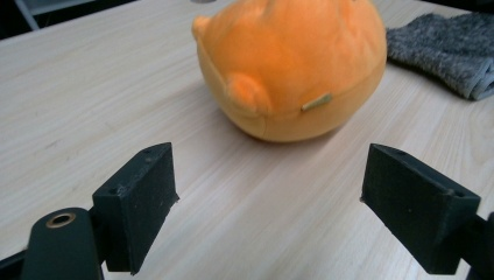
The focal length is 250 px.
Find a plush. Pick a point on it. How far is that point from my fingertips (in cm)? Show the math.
Where the fingertips would meet: at (268, 156), depth ≈ 11.4 cm
Plush: at (291, 64), depth ≈ 14.7 cm
Ahead = object depth - fingertip depth = 14.7 - 11.4 = 3.3 cm
Right of the fingertips ≈ 1.7 cm
Down from the fingertips ≈ -5.1 cm
Distance = √(ahead² + right² + down²) = √(3.3² + 1.7² + (-5.1)²) = 6.3 cm
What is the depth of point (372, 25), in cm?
16.6
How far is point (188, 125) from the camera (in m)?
0.233
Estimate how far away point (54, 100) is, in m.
0.259
